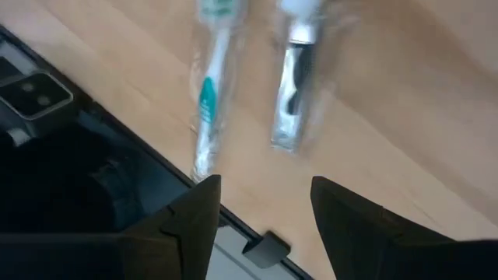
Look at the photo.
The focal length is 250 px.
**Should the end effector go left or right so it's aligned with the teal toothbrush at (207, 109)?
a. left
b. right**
a

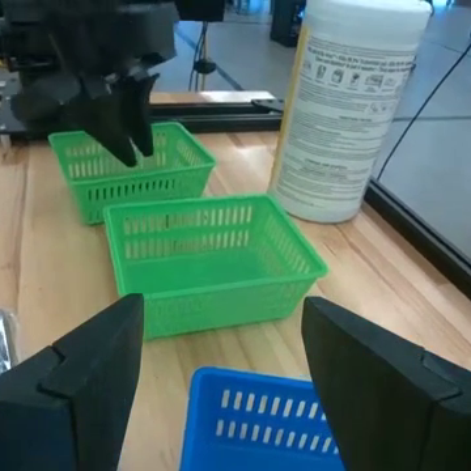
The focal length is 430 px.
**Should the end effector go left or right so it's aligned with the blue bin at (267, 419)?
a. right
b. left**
a

